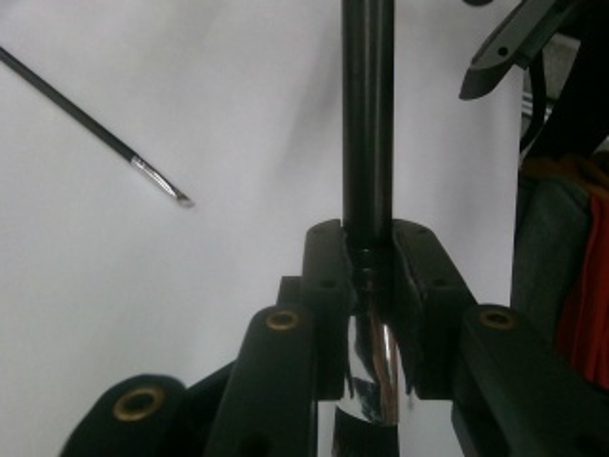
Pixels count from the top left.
So how far away from us is the surface at (155, 35) in this picture, in inches?
9.9
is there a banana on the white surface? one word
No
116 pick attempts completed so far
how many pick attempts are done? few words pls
116 pick attempts
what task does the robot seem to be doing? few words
picking up a thin brush-like tool
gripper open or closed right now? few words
closed around a dark handle
